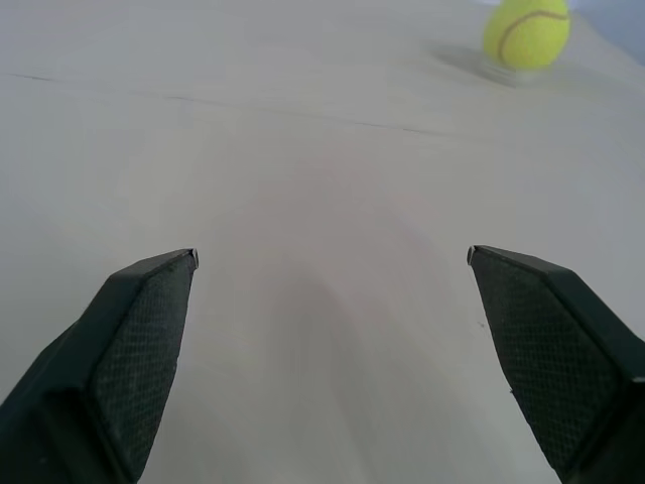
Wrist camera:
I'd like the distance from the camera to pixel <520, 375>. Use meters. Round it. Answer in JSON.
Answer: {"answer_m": 0.08}
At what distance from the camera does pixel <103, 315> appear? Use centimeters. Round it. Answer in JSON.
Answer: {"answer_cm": 6}
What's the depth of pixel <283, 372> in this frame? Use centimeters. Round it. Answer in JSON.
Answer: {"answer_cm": 14}
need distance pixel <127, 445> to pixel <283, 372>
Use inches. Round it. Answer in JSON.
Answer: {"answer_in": 3}
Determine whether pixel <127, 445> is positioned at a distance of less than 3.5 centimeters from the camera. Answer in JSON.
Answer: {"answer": false}
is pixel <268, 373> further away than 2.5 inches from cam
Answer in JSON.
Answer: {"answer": true}
